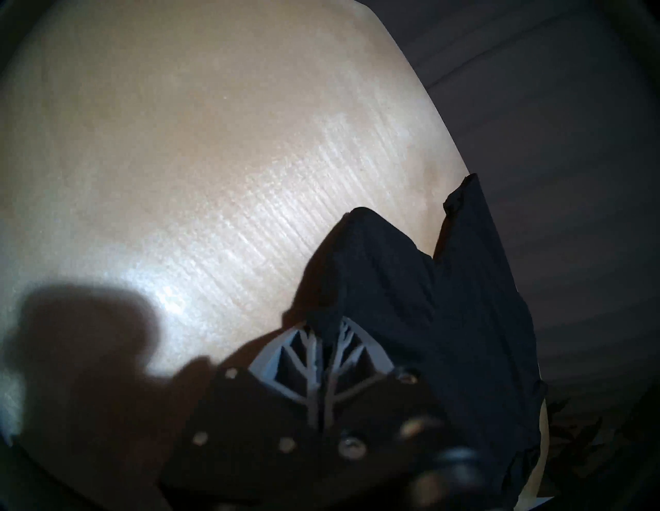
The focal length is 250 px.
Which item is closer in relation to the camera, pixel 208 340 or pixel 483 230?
pixel 208 340

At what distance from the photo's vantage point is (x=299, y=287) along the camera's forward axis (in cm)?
11.7

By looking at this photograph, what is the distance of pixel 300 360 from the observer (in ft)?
0.280

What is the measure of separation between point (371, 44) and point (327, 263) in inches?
11.65

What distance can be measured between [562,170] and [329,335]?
1.019 metres

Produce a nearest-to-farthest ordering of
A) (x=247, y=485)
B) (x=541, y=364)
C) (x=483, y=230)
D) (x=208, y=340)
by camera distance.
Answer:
(x=247, y=485)
(x=208, y=340)
(x=483, y=230)
(x=541, y=364)

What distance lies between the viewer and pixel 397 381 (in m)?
0.073

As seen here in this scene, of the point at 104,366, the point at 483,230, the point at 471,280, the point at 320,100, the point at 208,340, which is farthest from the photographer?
the point at 483,230

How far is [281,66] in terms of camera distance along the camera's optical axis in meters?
0.149

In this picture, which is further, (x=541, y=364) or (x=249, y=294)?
(x=541, y=364)

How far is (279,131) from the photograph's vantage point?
0.133 metres

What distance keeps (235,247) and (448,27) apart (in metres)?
0.978

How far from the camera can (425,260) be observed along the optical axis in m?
0.185

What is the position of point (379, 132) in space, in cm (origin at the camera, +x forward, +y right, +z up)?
(20.9, 4.6, 10.5)

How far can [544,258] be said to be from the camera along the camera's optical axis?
33.52 inches

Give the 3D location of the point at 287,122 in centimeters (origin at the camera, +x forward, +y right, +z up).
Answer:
(13.9, -2.2, 7.5)

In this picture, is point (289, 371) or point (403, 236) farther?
point (403, 236)

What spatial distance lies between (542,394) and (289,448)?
612mm

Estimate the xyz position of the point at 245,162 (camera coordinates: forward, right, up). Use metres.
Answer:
(0.114, -0.037, 0.043)

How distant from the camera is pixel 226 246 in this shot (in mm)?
99

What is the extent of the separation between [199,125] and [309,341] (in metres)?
0.103

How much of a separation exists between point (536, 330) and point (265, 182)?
1.353m

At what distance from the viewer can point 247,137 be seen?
118 millimetres
